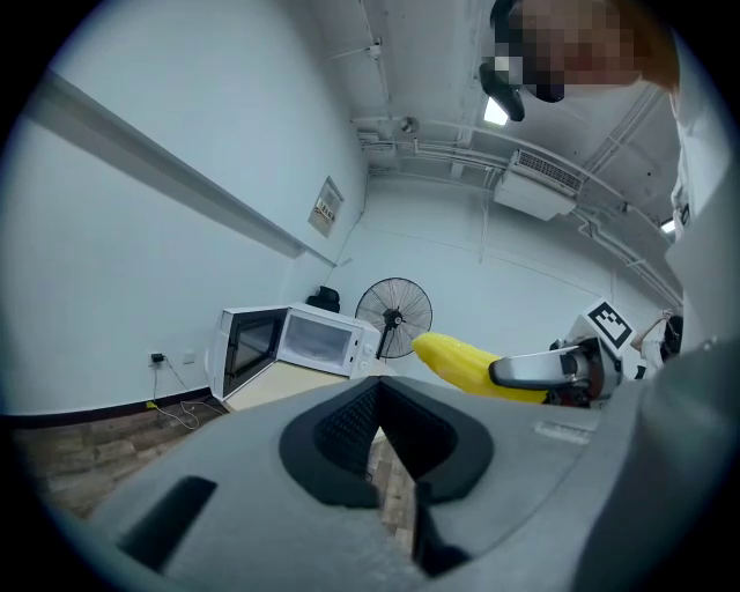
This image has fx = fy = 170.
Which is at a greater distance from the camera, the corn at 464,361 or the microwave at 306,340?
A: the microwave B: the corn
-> A
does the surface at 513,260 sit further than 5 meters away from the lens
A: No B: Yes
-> A
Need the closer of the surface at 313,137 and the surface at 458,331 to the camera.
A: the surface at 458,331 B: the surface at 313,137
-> B
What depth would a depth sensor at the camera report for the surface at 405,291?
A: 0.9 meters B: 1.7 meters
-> B
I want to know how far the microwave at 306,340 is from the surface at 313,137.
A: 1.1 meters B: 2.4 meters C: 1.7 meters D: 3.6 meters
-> C
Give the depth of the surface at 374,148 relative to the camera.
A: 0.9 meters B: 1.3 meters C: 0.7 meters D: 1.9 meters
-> D
